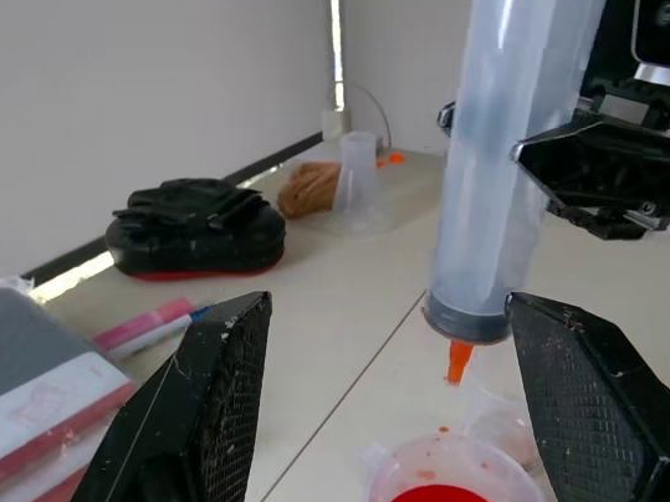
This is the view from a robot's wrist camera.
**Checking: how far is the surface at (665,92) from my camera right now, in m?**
Looks like 0.177 meters.

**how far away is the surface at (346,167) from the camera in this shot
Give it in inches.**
26.0 inches, roughly.

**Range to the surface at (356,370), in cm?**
Roughly 46.2 centimeters.

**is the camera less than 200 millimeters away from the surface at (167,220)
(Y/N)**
N

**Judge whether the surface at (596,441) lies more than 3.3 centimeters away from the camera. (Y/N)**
Y

